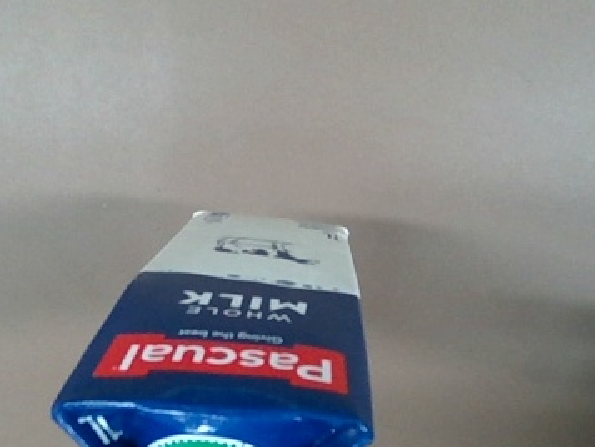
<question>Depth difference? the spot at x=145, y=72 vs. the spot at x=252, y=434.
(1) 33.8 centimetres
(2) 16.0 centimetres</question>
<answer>(1)</answer>
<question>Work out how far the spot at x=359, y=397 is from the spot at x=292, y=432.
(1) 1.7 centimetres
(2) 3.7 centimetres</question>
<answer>(1)</answer>
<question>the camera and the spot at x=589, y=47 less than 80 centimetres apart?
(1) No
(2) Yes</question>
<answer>(2)</answer>
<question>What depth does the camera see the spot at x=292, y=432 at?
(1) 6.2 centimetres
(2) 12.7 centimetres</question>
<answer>(2)</answer>
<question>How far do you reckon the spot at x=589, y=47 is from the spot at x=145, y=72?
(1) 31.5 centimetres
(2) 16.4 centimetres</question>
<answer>(1)</answer>
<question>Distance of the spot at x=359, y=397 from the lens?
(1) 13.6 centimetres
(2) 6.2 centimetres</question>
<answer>(1)</answer>
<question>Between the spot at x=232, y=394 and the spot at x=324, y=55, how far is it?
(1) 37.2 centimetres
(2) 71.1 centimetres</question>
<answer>(1)</answer>
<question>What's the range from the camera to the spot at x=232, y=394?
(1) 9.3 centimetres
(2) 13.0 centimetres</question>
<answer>(2)</answer>
